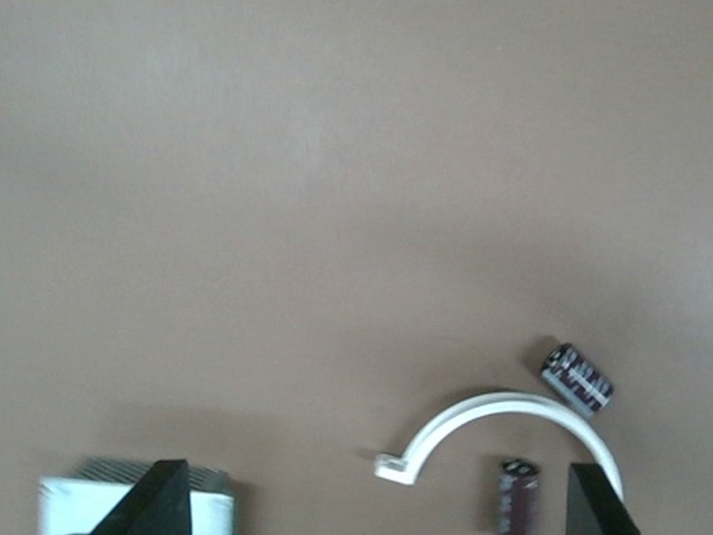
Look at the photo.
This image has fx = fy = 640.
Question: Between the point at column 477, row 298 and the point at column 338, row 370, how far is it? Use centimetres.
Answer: about 11.6 cm

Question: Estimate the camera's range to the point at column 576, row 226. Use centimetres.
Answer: about 45.4 cm

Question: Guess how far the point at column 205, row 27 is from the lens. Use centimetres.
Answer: about 46.0 cm

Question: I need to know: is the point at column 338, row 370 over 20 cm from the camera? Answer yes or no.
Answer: yes

